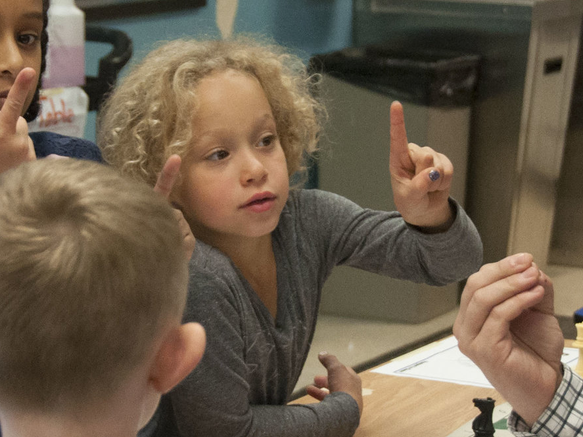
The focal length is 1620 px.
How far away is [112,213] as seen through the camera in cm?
114

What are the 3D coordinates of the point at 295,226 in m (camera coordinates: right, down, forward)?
(0.01, 0.01, 2.40)

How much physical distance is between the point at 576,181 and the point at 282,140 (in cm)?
412

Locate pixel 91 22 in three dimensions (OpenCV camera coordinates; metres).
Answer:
(-0.57, -0.56, 4.67)

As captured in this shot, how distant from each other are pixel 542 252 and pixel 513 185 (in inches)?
18.1

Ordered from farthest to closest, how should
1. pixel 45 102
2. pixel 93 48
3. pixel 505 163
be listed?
1. pixel 505 163
2. pixel 93 48
3. pixel 45 102

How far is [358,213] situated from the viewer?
2.47 meters

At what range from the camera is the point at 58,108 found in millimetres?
4042

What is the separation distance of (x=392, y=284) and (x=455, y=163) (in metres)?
0.57

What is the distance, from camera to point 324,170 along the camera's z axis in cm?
562

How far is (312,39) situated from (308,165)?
456 mm

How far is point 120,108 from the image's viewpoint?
238cm

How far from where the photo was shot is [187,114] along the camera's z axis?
2.28 metres

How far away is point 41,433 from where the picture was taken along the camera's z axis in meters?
1.13

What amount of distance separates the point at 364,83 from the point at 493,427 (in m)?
3.41

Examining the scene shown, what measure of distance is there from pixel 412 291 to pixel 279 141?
10.4 feet

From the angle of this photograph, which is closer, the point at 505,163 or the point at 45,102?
the point at 45,102

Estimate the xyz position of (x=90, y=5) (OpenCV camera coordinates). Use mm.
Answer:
(-588, -623, 4757)

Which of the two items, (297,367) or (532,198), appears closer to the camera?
(297,367)

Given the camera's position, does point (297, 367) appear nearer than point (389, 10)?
Yes

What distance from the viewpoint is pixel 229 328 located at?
2161mm

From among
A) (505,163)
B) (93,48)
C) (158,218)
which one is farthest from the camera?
(505,163)

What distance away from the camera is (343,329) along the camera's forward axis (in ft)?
18.0
